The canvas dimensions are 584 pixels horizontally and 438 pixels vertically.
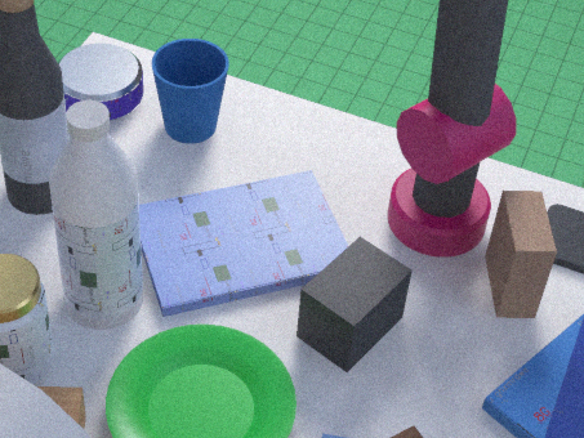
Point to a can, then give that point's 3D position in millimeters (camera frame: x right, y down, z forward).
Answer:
(103, 77), at (-180, -135, 1115)

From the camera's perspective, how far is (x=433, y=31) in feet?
7.737

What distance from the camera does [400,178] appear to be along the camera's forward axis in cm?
104.7

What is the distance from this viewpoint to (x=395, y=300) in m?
0.947

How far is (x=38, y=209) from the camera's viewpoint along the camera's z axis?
1034 millimetres

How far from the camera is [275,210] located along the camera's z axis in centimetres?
104.3

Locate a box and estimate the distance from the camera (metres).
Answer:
(520, 254), 0.931 metres

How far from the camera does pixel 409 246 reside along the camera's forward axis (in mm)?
1033

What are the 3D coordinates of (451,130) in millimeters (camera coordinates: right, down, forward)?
(127, -70, 933)

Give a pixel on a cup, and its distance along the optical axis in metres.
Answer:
(190, 104), 1.065 metres

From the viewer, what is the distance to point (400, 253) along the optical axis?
1034 mm

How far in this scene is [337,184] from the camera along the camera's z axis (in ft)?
3.564
